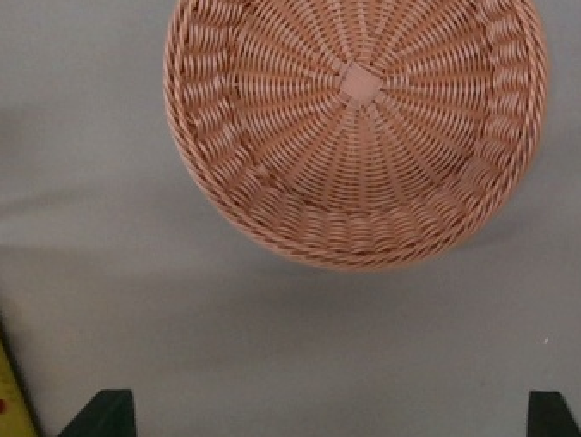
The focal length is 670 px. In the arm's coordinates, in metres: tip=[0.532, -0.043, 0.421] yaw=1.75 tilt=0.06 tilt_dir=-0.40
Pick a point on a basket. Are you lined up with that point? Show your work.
Basket: pixel (356, 78)
Where the gripper would land: (383, 148)
Gap right in the image ≈ -0.022 m
Gap up in the image ≈ 0.059 m
Image right, in the arm's axes = (cos(yaw), sin(yaw)) = (cos(1.75), sin(1.75)) = (-0.178, 0.984)
Image up, in the arm's axes = (-sin(yaw), cos(yaw)) = (-0.984, -0.178)
Move = gap right * image right + gap up * image up = -0.022 * (-0.178, 0.984) + 0.059 * (-0.984, -0.178) = (-0.054, -0.032) m
Goal = tip + move = (0.532, -0.043) + (-0.054, -0.032) = (0.478, -0.075) m
Length of the move = sqrt((-0.054)^2 + (-0.032)^2) = 0.063 m
Lined up (within 0.02 m)? 0.063 >= 0.02, so no
